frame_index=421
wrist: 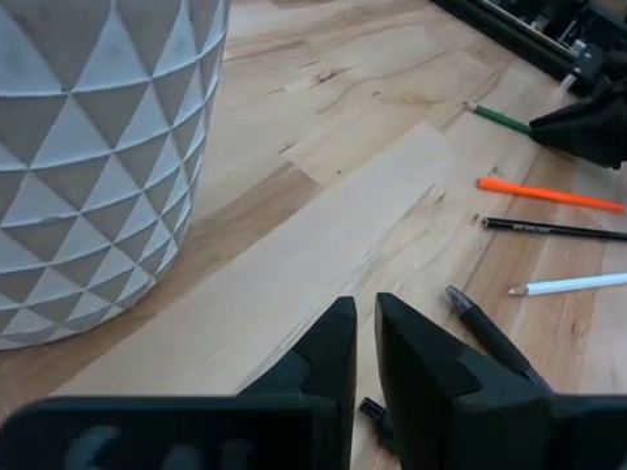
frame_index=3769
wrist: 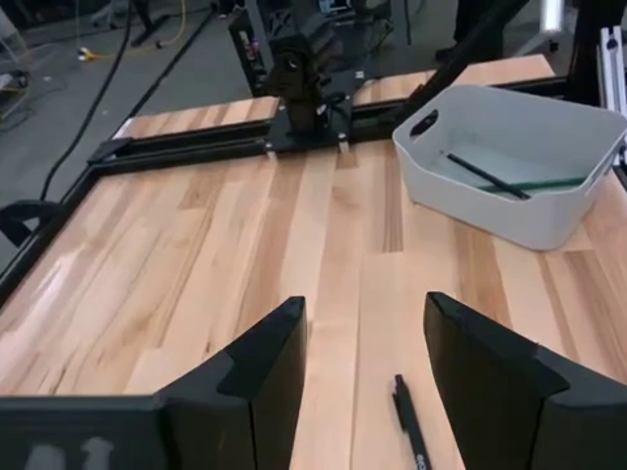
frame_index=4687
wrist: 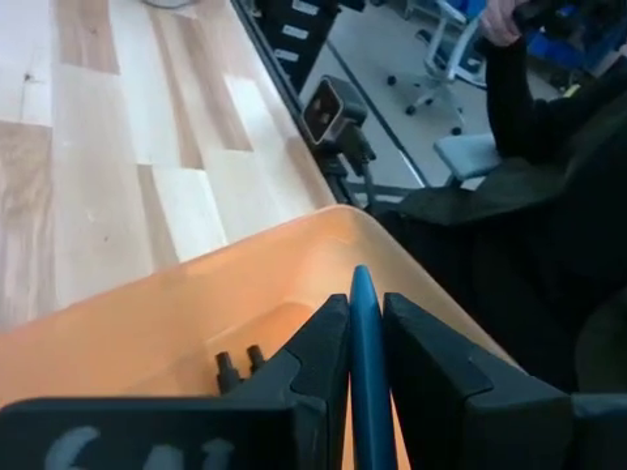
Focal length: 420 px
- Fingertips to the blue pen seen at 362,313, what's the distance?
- The Euclidean distance from the gripper fingertips to the blue pen seen at 362,313 is 12 mm.
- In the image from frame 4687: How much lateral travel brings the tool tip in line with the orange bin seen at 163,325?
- The lateral shift required before the jaws line up with the orange bin seen at 163,325 is 76 mm left.
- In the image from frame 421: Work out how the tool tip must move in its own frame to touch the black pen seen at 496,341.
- The three-part move needed to put the fingertips on the black pen seen at 496,341 is 77 mm right, 66 mm down and 87 mm forward.
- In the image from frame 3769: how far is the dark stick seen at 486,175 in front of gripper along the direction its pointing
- The forward distance from the fingertips along the gripper's pointing direction to the dark stick seen at 486,175 is 380 mm.
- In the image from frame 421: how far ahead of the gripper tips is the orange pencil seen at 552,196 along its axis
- The approach-axis offset between the TCP and the orange pencil seen at 552,196 is 238 mm.
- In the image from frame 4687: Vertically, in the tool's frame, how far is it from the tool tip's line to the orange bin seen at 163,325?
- The vertical component of the orange bin seen at 163,325's offset from the gripper axis, in the wrist image, is 38 mm down.
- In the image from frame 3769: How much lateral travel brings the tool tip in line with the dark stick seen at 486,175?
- The side-to-side move that centers the gripper on the dark stick seen at 486,175 is 173 mm right.
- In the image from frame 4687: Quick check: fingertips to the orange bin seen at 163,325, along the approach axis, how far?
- For the fingertips to be even with the orange bin seen at 163,325, the arm must advance 54 mm.
